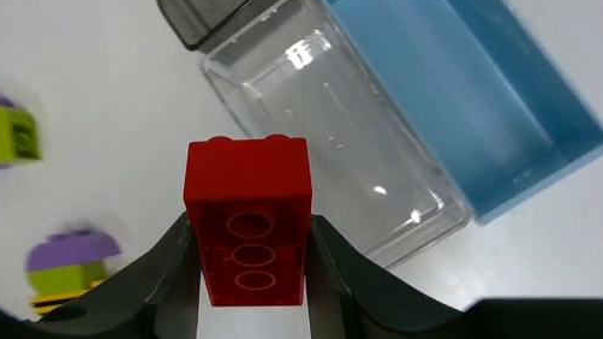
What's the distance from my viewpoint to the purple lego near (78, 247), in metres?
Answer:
Roughly 0.338 metres.
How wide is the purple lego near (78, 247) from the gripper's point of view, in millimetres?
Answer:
Roughly 22 millimetres.
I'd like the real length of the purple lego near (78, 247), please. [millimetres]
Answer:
Roughly 63 millimetres.
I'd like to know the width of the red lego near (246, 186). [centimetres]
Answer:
Roughly 3.1 centimetres.
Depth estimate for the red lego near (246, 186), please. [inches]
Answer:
Roughly 4.7 inches.
